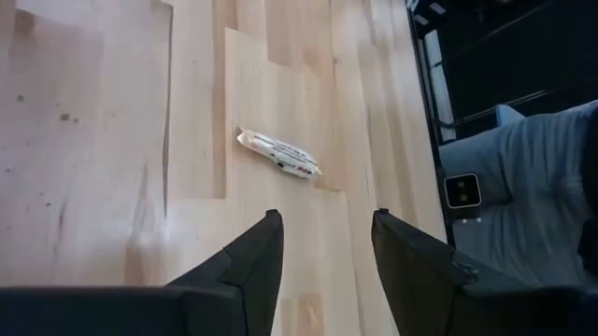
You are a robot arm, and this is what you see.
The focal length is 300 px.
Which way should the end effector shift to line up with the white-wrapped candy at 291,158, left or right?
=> Left!
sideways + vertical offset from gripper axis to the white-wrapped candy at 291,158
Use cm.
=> It's 1.9 cm left and 2.4 cm down.
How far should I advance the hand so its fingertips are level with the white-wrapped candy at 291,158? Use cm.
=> 15.3 cm in the pointing direction.
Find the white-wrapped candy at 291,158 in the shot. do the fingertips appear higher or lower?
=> The fingertips are lower in the shot.
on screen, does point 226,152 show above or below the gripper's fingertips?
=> Point 226,152 appears above the gripper's fingertips in the image.
